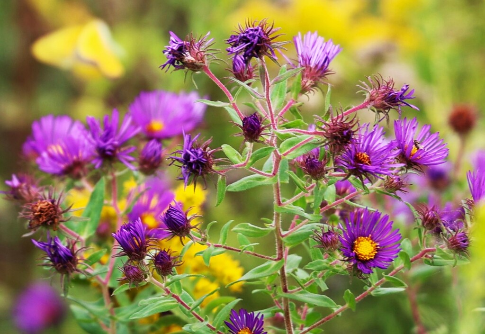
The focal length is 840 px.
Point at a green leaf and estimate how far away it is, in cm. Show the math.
Position in the image: (94, 209)
Endpoints: (86, 238), (102, 177)
Size in the image = √((102 − 86)² + (238 − 177)²) = 63 px
Physical size ≈ 3.1 cm
Depth = focal length × physical size / size in the image = 840 × 3.1 / 63 = 41.3 cm
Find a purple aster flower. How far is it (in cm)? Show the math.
Position in the image: (166, 113)
Endpoints: (130, 114), (204, 112)
Size in the image = √((204 − 130)² + (114 − 112)²) = 74 px
Physical size ≈ 4.1 cm
Depth = focal length × physical size / size in the image = 840 × 4.1 / 74 = 46.5 cm
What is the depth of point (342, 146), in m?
0.341
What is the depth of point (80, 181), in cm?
44.4
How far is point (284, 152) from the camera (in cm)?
35.0
